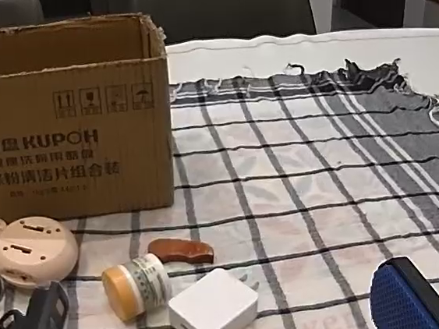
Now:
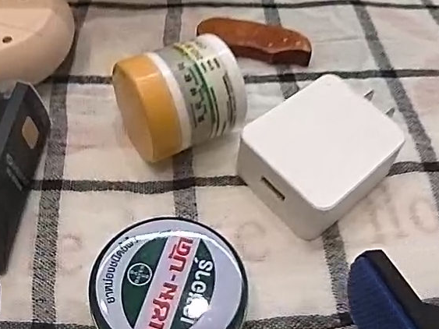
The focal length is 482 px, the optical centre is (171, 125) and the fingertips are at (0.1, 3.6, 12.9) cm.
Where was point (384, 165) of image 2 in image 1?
[245, 313]
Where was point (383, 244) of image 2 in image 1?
out of view
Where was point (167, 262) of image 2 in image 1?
out of view
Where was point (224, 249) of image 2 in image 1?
out of view
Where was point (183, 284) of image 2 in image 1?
out of view
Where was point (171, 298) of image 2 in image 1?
out of view
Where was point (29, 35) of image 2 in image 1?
[54, 256]
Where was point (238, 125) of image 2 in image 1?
[167, 300]
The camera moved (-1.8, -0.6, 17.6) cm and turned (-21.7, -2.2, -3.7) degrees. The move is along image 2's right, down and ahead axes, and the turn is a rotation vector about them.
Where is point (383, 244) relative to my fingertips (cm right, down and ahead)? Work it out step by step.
Match in image 1: out of view, so can't triangulate
Depth by eye ≈ 16.4 cm
Right of the camera ≈ 7.9 cm
Down from the camera ≈ 4.4 cm
From the fingertips = (right, down, depth) − fingertips = (7.9, 4.4, 16.4) − (0.1, 3.6, 12.9) = (7.8, 0.8, 3.5) cm
Between the fingers? no
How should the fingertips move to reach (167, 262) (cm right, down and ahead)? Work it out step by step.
Match in image 1: out of view, so can't triangulate
Depth by eye ≈ 14.3 cm
Right of the camera = (x − centre x) × depth / focal length = (167 − 171) × 14.3 / 482 = -0.1 cm
Down from the camera = (y − centre y) × depth / focal length = (262 − 125) × 14.3 / 482 = 4.1 cm
From the fingertips = (right, down, depth) − fingertips = (-0.1, 4.1, 14.3) − (0.1, 3.6, 12.9) = (-0.2, 0.5, 1.4) cm
Between the fingers? maybe
